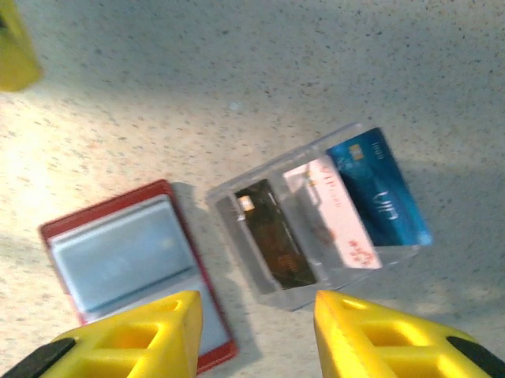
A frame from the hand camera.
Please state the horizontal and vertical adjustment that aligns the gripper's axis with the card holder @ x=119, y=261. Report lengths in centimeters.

10.6 cm to the left; 8.1 cm down

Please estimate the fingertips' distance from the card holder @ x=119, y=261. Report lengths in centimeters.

roughly 18.0 cm

